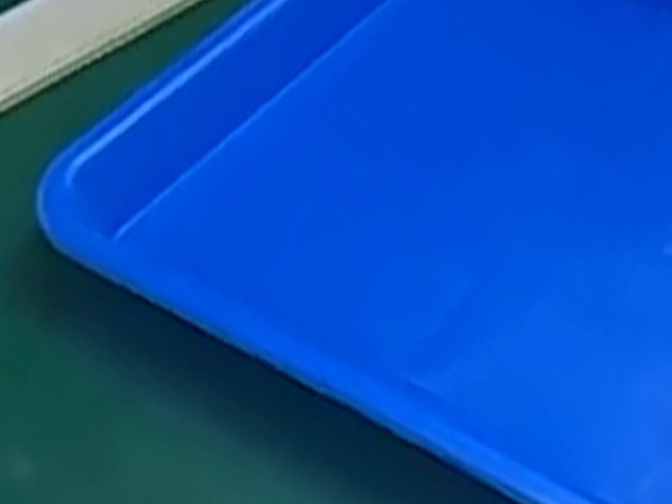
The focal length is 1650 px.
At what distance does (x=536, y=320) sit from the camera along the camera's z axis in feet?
1.715

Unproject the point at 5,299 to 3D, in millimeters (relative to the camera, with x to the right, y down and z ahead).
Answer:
(-104, 15, 530)

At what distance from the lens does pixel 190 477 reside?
1.537ft

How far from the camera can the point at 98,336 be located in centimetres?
50.4

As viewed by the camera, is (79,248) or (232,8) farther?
(232,8)

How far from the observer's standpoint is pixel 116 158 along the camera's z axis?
0.539m

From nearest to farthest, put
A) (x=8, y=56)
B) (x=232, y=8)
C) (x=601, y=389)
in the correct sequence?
(x=601, y=389) → (x=8, y=56) → (x=232, y=8)

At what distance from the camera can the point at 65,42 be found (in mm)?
595

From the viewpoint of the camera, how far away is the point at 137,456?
474 mm

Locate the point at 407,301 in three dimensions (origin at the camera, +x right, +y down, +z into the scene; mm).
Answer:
(23, 16, 534)

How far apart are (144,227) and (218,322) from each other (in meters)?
0.063

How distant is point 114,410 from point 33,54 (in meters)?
0.163

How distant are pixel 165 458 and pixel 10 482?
43 mm

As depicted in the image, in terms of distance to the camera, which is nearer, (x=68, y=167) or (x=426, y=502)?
(x=426, y=502)

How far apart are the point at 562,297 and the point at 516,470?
0.351 feet

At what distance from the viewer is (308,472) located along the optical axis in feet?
1.523

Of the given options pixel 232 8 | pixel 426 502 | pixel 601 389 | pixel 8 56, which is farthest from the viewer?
pixel 232 8

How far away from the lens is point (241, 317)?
1.533 feet

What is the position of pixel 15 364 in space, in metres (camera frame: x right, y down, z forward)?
(-0.096, 0.034, 0.502)

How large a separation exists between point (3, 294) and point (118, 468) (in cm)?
9.0

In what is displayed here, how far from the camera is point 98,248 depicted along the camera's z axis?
0.492 meters

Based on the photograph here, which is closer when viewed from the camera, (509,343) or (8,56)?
(509,343)

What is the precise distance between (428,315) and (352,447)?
2.99 inches
